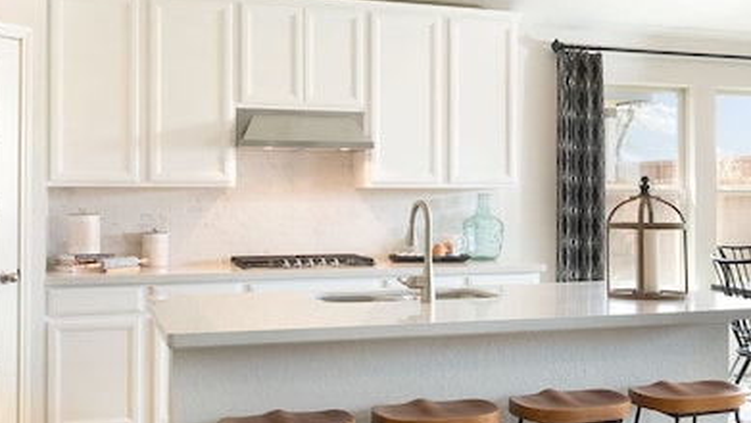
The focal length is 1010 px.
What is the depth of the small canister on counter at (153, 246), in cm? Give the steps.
Edge pixels: (155, 229), (155, 268)
Real size ≈ 21.4 cm
Apparent size = 268 - 229 = 39 px
Depth = focal length · real size / apparent size = 1010 · 21.4 / 39 = 554.2 cm
